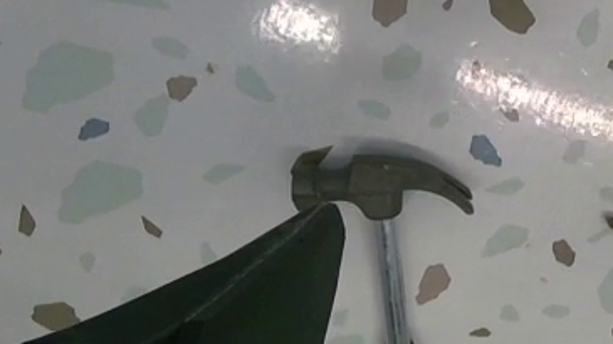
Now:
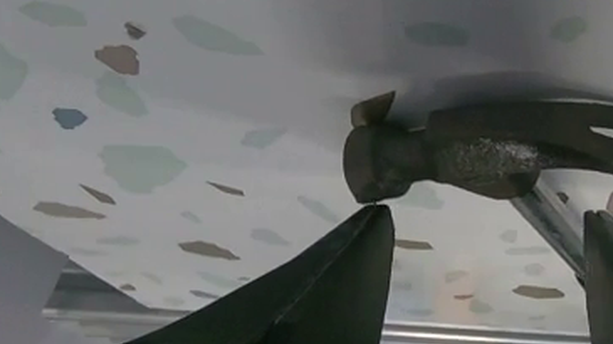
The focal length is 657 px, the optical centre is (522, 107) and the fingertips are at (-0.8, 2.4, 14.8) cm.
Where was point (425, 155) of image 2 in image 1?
[345, 184]
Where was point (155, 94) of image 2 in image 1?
[178, 120]
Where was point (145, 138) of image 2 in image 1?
[134, 158]
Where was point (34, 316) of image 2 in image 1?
out of view
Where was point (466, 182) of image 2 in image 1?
[364, 203]
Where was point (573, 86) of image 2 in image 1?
[433, 157]
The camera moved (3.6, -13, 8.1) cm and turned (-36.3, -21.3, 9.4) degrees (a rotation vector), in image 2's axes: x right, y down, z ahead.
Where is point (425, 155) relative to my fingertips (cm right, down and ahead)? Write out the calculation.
Match in image 1: (345, 184)
Lens distortion: small
Without the rotation = (345, 184) rotated by (36.3, 21.3, -9.4) degrees = (573, -255)
Disparity in y = -255 - 155 = -410 px
Pixels from centre = -255 - 107 = -362 px
Depth = (focal length * move down - pixels from centre * move ahead) / disparity = (657 * (-13) - (-362) * 8.1) / (-410) = (-8541 - (-2932.2)) / (-410) = -5608.8 / (-410) = 13.7 cm
Right of the camera = (x - centre x) * depth / focal length = (425 - 522) * 13.7 / 657 = -2.0 cm
Down from the camera = (y - centre y) * depth / focal length = (155 - 107) * 13.7 / 657 = 1.0 cm
From the fingertips = (right, down, depth) - fingertips = (-2.0, 1.0, 13.7) - (-0.8, 2.4, 14.8) = (-1.2, -1.4, -1.1) cm
Between the fingers? maybe
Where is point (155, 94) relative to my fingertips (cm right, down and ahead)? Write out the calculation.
Match in image 1: (178, 120)
Lens distortion: small
Without the rotation = (178, 120) rotated by (36.3, 21.3, -9.4) degrees = (392, -284)
Disparity in y = -284 - 94 = -378 px
Pixels from centre = -284 - 107 = -391 px
Depth = (focal length * move down - pixels from centre * move ahead) / disparity = (657 * (-13) - (-391) * 8.1) / (-378) = (-8541 - (-3167.1)) / (-378) = -5373.9 / (-378) = 14.2 cm
Right of the camera = (x - centre x) * depth / focal length = (155 - 522) * 14.2 / 657 = -7.9 cm
Down from the camera = (y - centre y) * depth / focal length = (94 - 107) * 14.2 / 657 = -0.3 cm
From the fingertips = (right, down, depth) - fingertips = (-7.9, -0.3, 14.2) - (-0.8, 2.4, 14.8) = (-7.1, -2.7, -0.6) cm
Between the fingers? no
